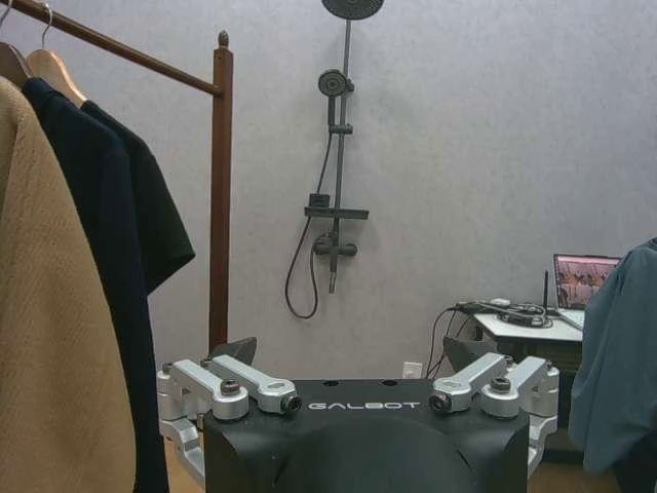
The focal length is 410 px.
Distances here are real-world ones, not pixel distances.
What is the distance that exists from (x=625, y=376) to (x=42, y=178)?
1255 mm

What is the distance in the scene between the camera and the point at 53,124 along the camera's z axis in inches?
20.04

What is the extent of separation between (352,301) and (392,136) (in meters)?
0.753

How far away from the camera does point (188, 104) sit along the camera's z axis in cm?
179.2

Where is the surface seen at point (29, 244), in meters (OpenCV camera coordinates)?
(-0.293, -0.007, 0.388)

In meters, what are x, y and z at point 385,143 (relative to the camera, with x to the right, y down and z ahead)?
(0.239, -0.476, 1.764)

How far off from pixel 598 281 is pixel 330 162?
1189mm

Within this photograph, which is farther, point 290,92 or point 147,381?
point 290,92

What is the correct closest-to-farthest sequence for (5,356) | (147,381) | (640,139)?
(5,356), (147,381), (640,139)

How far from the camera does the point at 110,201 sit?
50.8cm

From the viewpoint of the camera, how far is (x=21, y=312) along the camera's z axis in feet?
1.258

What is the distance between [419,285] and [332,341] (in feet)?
1.555

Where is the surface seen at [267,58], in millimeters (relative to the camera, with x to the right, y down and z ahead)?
(-276, -848, 1755)

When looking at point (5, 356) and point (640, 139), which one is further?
point (640, 139)

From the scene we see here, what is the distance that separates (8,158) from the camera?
15.37 inches

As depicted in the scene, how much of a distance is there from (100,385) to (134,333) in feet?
0.314

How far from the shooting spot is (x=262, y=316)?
6.126ft

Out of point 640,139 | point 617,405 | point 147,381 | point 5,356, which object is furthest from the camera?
point 640,139

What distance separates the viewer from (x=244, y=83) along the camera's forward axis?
1.770 m

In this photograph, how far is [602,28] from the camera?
1.664 m

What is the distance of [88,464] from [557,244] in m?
1.849

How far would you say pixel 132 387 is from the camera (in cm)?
52.6

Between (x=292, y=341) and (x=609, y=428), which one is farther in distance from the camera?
(x=292, y=341)
